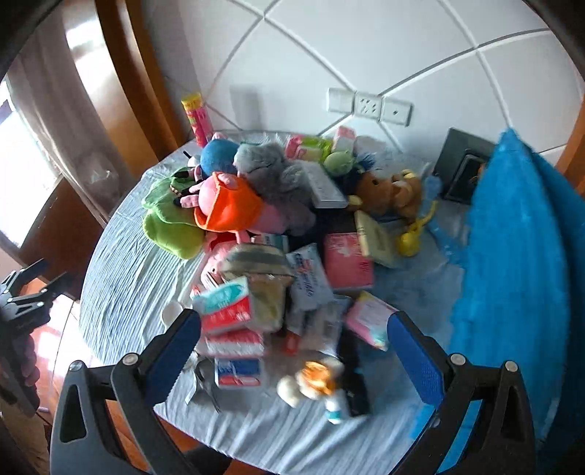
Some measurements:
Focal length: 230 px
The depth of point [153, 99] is 59.9 cm.
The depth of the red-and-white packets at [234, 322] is 28.5 cm.
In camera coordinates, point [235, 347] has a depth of 30.5 cm.
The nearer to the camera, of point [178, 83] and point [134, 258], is point [134, 258].
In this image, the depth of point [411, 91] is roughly 46.5 cm.
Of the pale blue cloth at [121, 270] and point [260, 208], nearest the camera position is point [260, 208].
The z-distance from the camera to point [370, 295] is 37.1 cm.
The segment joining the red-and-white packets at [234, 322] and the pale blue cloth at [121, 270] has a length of 44.5 cm.
